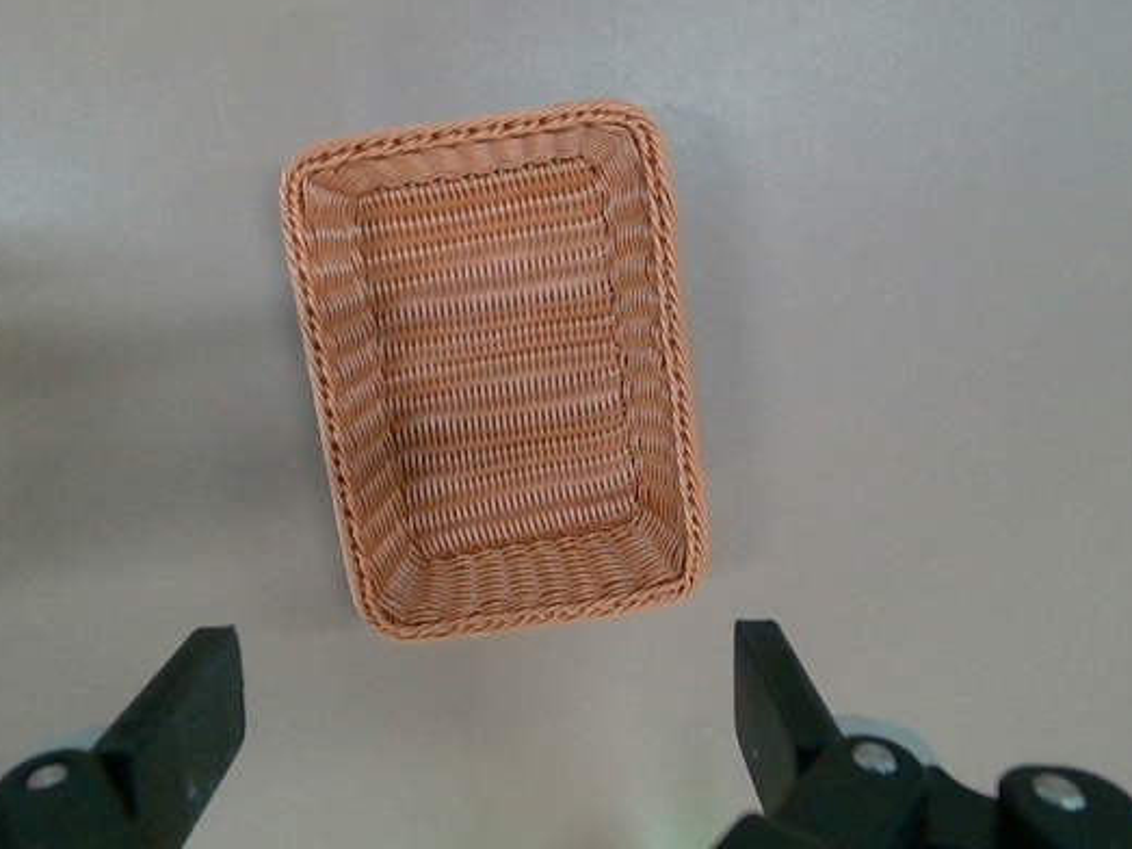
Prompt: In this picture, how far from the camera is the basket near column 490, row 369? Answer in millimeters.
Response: about 601 millimeters

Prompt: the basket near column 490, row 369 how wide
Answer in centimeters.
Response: about 24.1 centimeters

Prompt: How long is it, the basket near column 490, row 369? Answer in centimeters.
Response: about 34.0 centimeters

